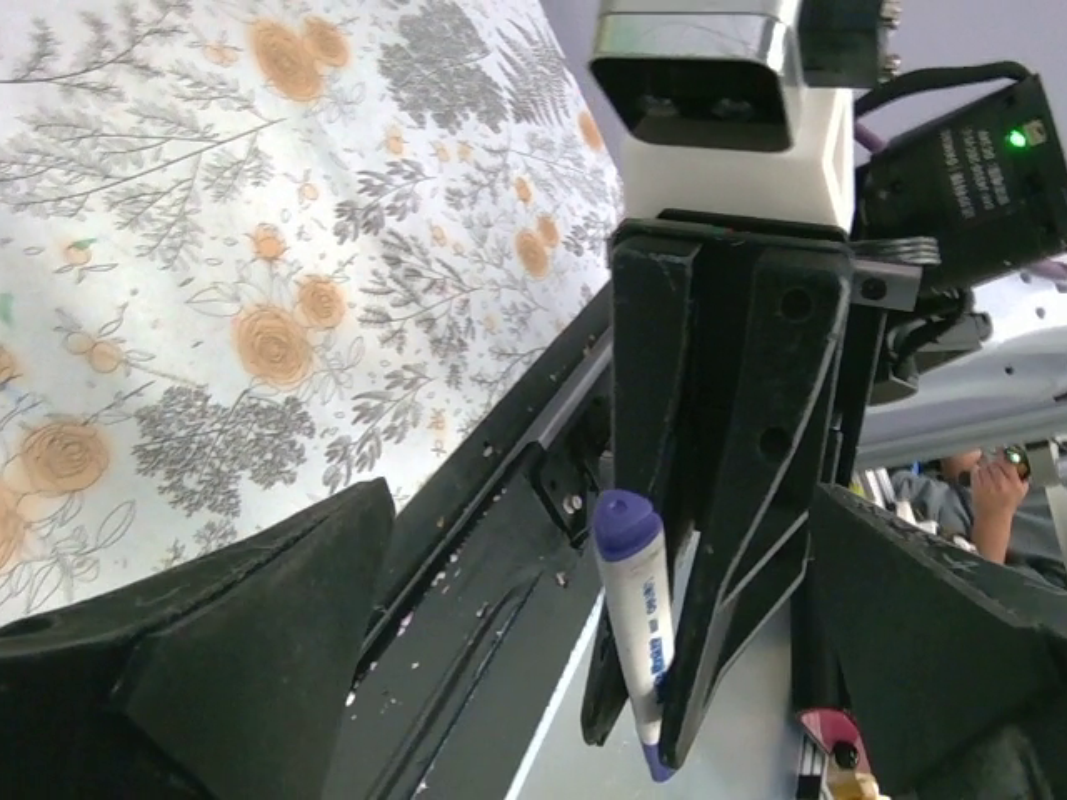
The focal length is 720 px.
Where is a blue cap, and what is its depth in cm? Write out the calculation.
Location: (626, 520)
Edge pixels: (592, 525), (661, 525)
Span in pixels = 661 - 592 = 69 px
Real span ≈ 1.2 cm
Depth = focal length · real span / span in pixels = 720 · 1.2 / 69 = 12.5 cm
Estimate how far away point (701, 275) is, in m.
0.178
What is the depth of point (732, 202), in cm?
17.6
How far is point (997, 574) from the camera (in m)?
0.094
